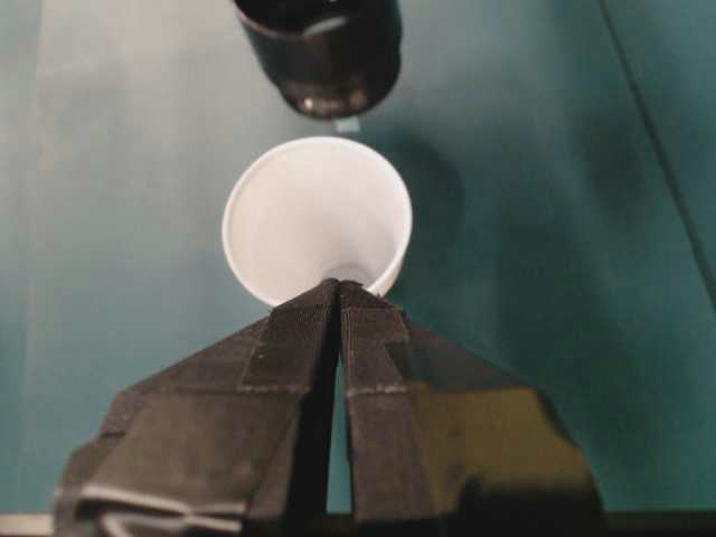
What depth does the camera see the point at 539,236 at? 34.5 cm
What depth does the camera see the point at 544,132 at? 36.6 cm
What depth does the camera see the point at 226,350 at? 8.5 cm
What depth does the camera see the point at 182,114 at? 40.4 cm
